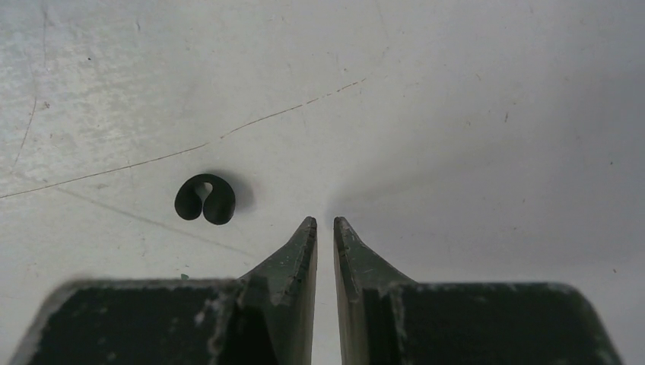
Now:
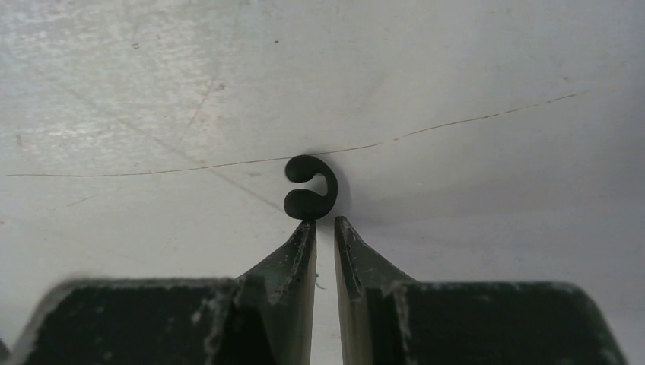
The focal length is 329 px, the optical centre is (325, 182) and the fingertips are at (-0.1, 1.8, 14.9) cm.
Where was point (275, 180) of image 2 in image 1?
[123, 189]
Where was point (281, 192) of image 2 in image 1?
[132, 200]
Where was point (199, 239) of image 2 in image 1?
[61, 260]
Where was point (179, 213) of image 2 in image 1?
[33, 236]
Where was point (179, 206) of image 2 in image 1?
[31, 229]
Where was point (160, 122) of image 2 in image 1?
out of view
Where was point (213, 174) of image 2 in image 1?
[59, 192]
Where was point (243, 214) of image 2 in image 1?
[100, 227]
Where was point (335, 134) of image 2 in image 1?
[166, 139]
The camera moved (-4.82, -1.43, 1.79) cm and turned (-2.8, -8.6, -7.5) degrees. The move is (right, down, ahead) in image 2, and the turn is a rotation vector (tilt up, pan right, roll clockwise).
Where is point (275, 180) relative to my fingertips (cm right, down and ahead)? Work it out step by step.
Same point in image 1: (123, 189)
Lens distortion: small
Without the rotation = (123, 189) rotated by (2.8, 8.6, 7.5) degrees = (187, 152)
Disparity in x = 187 − 275 = -88 px
Pixels from centre = 187 − 325 = -138 px
Depth = (focal length × move right − pixels from centre × move ahead) / disparity = (329 × (-4.82) − (-138) × 1.79) / (-88) = (-1585.78 − (-247.02)) / (-88) = -1338.76 / (-88) = 15.2 cm
Right of the camera = (x − centre x) × depth / focal length = (275 − 325) × 15.2 / 329 = -2.3 cm
Down from the camera = (y − centre y) × depth / focal length = (180 − 182) × 15.2 / 329 = -0.1 cm
Offset = (right, down, depth) − fingertips = (-2.3, -0.1, 15.2) − (-0.1, 1.8, 14.9) = (-2.2, -1.9, 0.3) cm
Would closing now pinch that exact spot? no
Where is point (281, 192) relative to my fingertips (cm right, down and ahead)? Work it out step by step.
Same point in image 1: (132, 200)
Lens distortion: small
Without the rotation = (132, 200) rotated by (2.8, 8.6, 7.5) degrees = (194, 163)
Disparity in x = 194 − 281 = -87 px
Pixels from centre = 194 − 325 = -131 px
Depth = (focal length × move right − pixels from centre × move ahead) / disparity = (329 × (-4.82) − (-131) × 1.79) / (-87) = (-1585.78 − (-234.49)) / (-87) = -1351.29 / (-87) = 15.5 cm
Right of the camera = (x − centre x) × depth / focal length = (281 − 325) × 15.5 / 329 = -2.1 cm
Down from the camera = (y − centre y) × depth / focal length = (192 − 182) × 15.5 / 329 = 0.5 cm
Offset = (right, down, depth) − fingertips = (-2.1, 0.5, 15.5) − (-0.1, 1.8, 14.9) = (-2.0, -1.3, 0.6) cm
Would closing now pinch that exact spot? maybe
